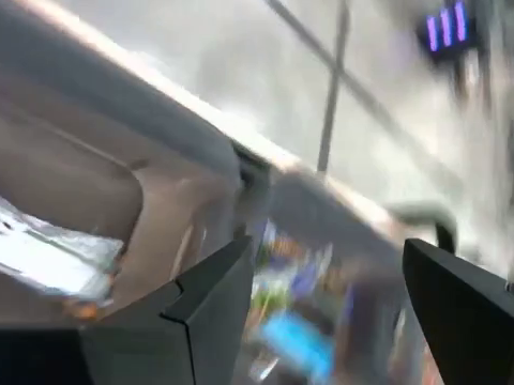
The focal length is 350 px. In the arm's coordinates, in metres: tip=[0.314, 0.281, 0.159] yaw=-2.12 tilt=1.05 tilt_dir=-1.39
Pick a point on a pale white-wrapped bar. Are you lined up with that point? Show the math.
Pale white-wrapped bar: at (33, 251)
Going straight down, the gripper lands at: (113, 273)
Gap right in the image ≈ -0.041 m
Gap up in the image ≈ 0.009 m
Image right, in the arm's axes = (cos(yaw), sin(yaw)) = (cos(-2.12), sin(-2.12)) = (-0.522, -0.853)
Image up, in the arm's axes = (-sin(yaw), cos(yaw)) = (0.853, -0.522)
Move = gap right × image right + gap up × image up = -0.041 × (-0.522, -0.853) + 0.009 × (0.853, -0.522) = (0.029, 0.030) m
New position = tip + move = (0.314, 0.281) + (0.029, 0.030) = (0.343, 0.311) m
Length of the move = √(0.029² + 0.030²) = 0.042 m
Lined up (within 0.02 m)? 0.042 ≥ 0.02, so no
